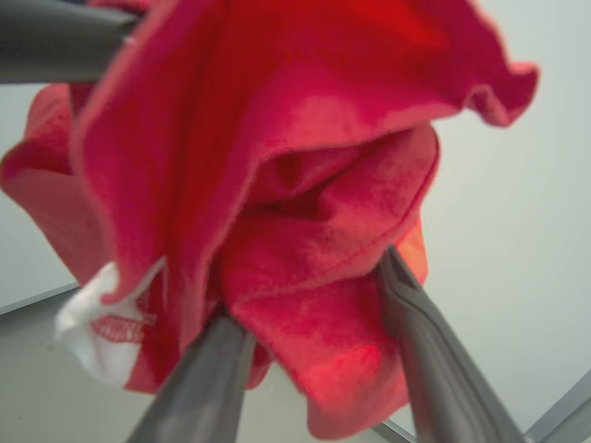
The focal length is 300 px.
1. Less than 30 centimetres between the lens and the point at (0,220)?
no
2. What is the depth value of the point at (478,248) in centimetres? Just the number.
49.4
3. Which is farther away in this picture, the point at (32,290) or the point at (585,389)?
point at (32,290)
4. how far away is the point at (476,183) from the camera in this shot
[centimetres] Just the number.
48.0
